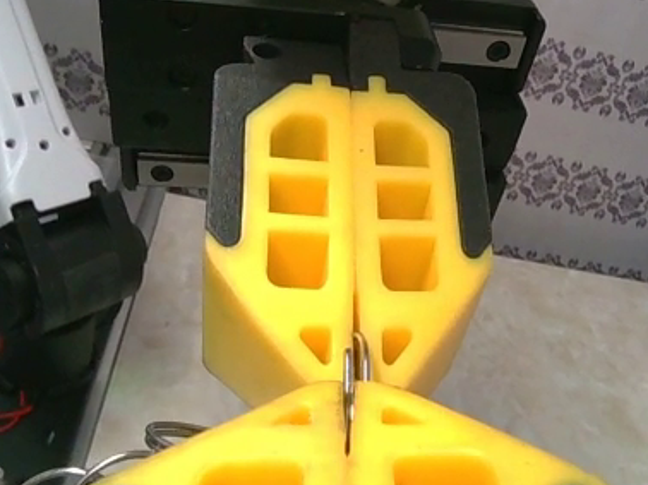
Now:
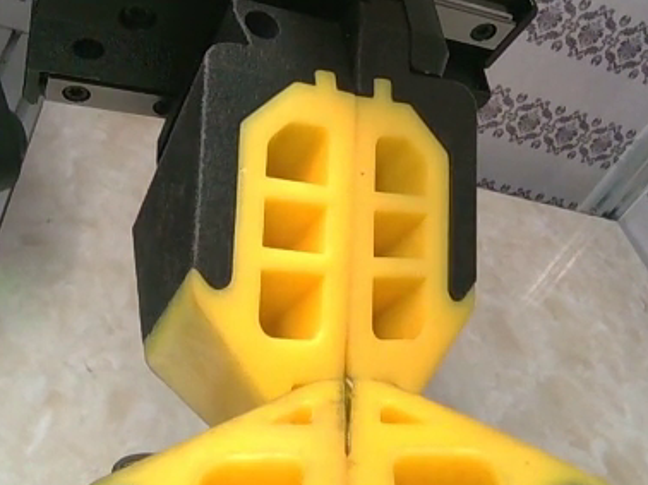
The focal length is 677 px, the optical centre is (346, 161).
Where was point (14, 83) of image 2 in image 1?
[131, 194]
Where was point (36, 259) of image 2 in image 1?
[157, 361]
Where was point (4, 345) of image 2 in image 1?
[130, 444]
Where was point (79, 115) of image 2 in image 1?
[191, 223]
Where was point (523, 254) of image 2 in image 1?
[639, 339]
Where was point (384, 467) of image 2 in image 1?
on the gripper
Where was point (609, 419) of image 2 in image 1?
out of view
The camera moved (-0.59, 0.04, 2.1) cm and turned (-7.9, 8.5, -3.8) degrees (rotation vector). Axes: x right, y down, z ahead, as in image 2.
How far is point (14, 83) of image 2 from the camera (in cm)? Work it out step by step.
Same point in image 1: (131, 194)
Lens distortion: small
With the camera's turn undone = (131, 194) rotated by (7.9, -8.5, 3.8) degrees = (14, 81)
Parallax in y = 81 - 83 = -2 px, too small to triangulate
Depth: about 60.5 cm
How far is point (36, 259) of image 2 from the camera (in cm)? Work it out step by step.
Same point in image 1: (157, 361)
Lens distortion: small
With the camera's turn undone = (157, 361) rotated by (7.9, -8.5, 3.8) degrees = (40, 254)
Parallax in y = 254 - 259 = -5 px, too small to triangulate
Depth: about 47.4 cm
